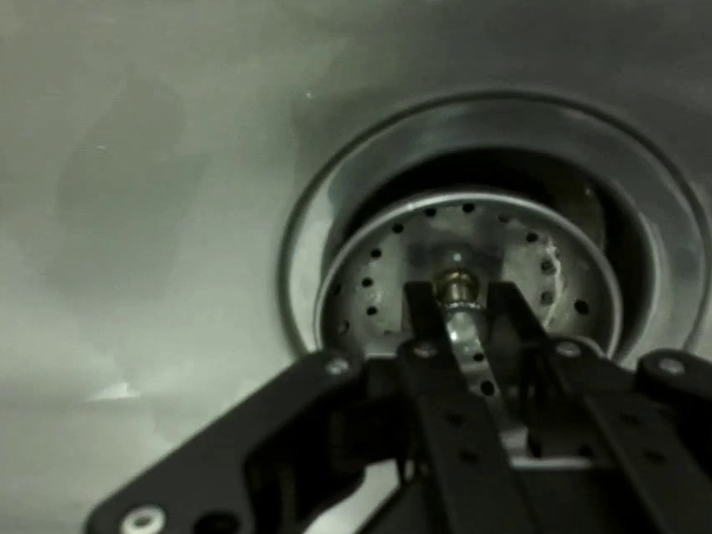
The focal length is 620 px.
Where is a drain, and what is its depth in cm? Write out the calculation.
Pixel: (533, 152)
Edges: (292, 219), (705, 236)
Span in pixels = √((705 − 292)² + (236 − 219)²) = 413 px
Actual span ≈ 10.6 cm
Depth = focal length × actual span ÷ span in pixels = 620 × 10.6 ÷ 413 = 15.9 cm
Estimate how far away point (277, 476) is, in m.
0.098
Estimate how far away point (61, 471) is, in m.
0.209
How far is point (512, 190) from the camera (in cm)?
15.8
